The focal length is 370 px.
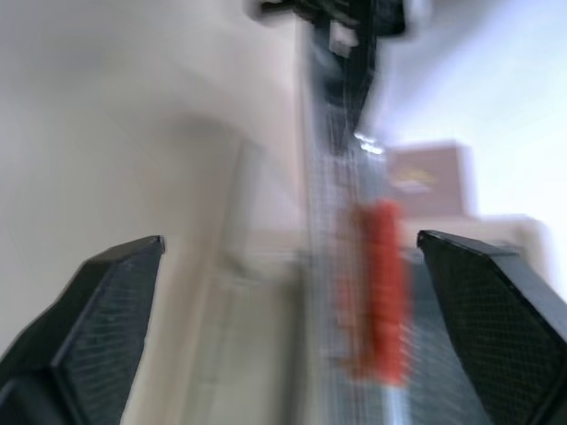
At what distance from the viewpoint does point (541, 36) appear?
78.8cm

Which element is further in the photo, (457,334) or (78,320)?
(457,334)

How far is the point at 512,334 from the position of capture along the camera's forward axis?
6.4cm

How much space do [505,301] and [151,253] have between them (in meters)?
0.08

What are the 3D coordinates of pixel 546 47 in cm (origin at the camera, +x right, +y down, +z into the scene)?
(56.1, -35.4, 78.2)

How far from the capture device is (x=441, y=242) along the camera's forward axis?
0.298 ft

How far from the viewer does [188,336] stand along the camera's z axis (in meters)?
0.21

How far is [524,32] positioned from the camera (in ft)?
2.64

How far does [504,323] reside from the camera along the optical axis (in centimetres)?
6.6

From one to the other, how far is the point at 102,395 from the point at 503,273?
0.250 feet

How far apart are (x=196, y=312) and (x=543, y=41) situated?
933 millimetres

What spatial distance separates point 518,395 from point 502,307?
15 mm

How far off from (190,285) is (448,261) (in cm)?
17.1

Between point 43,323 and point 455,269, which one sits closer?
point 43,323

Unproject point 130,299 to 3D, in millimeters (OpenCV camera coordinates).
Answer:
(-32, 18, 75)

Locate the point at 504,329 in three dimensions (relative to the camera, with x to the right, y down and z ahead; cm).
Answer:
(4.0, 2.1, 6.6)

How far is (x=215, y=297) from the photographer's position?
0.25 metres

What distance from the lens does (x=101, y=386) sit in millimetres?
63

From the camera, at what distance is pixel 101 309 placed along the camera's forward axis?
6.4 centimetres

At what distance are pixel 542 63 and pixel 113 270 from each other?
985 millimetres
